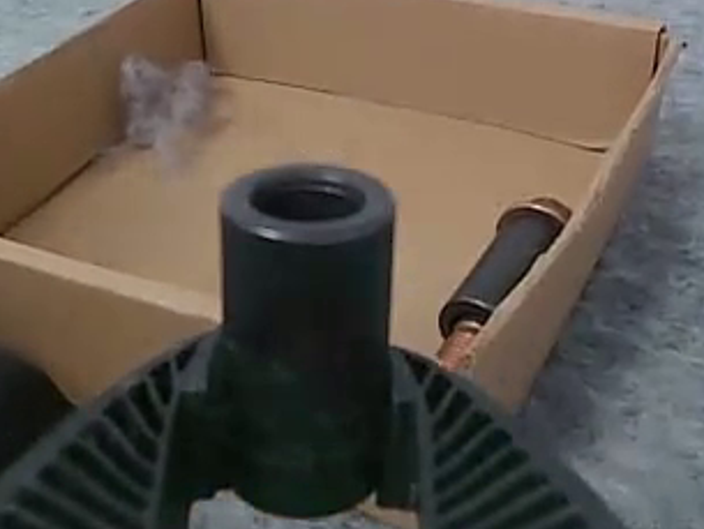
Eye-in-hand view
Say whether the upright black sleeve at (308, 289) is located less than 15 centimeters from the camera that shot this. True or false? True.
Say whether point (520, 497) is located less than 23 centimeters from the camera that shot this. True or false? True.
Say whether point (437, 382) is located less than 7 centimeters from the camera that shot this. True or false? False.
